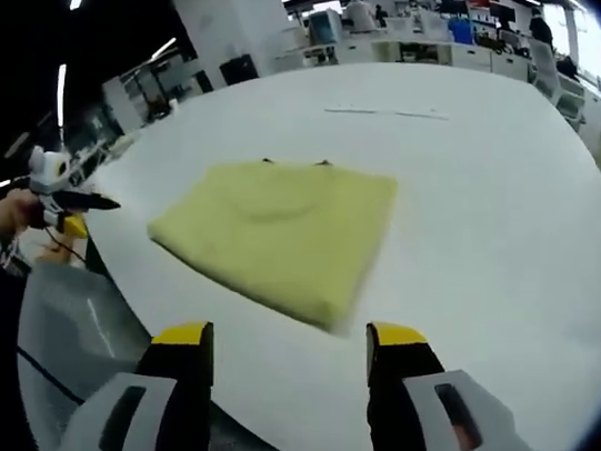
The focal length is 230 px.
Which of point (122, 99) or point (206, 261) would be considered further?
point (122, 99)

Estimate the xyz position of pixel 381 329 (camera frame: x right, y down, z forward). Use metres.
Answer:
(0.036, 0.045, 0.092)

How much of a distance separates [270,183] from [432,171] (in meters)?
0.245

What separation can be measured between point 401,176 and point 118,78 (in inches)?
278.61

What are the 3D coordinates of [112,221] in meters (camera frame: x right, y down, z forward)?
(-0.494, -0.008, 0.479)

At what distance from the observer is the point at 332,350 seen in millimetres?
180

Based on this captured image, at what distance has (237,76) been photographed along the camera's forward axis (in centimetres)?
234.5

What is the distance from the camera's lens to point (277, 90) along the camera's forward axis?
2.649 ft

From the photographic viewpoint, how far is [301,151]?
416mm

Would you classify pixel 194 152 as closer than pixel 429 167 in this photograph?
No

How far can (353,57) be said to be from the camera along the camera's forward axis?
1.844m

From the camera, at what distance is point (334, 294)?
21.3 cm

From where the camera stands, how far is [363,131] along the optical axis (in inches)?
16.32

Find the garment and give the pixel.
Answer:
[276, 238]

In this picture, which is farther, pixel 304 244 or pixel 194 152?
pixel 194 152

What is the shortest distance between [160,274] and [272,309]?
193 millimetres

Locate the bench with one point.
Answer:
(514,232)

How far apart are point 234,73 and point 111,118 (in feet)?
15.507

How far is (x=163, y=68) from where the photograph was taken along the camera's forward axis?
4.309 metres
